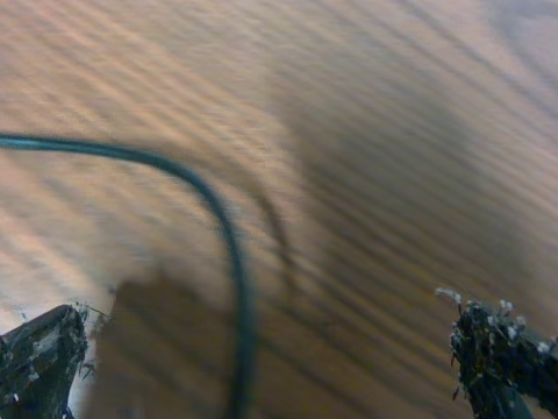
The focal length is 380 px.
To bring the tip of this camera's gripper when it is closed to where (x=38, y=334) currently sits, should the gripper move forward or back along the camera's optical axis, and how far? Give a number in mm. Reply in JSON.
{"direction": "back", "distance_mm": 23}

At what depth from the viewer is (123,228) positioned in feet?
0.40

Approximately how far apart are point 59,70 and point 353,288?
0.13 metres

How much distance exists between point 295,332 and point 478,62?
14.9 cm

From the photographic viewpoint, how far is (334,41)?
0.17m

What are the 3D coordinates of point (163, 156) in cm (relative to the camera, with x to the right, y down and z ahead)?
(-4.1, -1.9, 13.3)

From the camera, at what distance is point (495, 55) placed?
0.596 ft

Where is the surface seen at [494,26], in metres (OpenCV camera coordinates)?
(0.105, -0.090, 0.188)

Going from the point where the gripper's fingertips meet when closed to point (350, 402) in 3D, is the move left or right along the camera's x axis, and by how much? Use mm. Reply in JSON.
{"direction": "right", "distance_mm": 27}

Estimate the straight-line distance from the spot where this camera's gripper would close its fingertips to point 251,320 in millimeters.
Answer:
27

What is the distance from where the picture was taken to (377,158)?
150 millimetres

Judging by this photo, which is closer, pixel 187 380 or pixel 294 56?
pixel 187 380

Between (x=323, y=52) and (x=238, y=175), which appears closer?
(x=238, y=175)

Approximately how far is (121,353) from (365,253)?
0.285 feet

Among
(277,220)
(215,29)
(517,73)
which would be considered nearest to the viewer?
(277,220)

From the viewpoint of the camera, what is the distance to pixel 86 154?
0.418 ft

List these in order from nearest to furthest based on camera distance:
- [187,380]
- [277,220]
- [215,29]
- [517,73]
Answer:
1. [187,380]
2. [277,220]
3. [215,29]
4. [517,73]

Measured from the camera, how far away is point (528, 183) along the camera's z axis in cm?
16.1

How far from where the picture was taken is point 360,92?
15.9 cm

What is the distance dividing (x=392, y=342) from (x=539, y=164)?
0.343ft

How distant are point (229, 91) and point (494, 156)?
114mm

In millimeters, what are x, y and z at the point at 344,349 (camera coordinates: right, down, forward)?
(21, 46, 125)

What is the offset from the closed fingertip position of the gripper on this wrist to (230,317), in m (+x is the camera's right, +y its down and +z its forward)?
(-0.011, 0.000, 0.026)

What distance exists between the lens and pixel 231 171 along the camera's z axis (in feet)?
0.45

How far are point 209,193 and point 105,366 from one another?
63 mm

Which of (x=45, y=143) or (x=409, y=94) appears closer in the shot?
(x=45, y=143)

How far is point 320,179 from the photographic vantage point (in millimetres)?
142
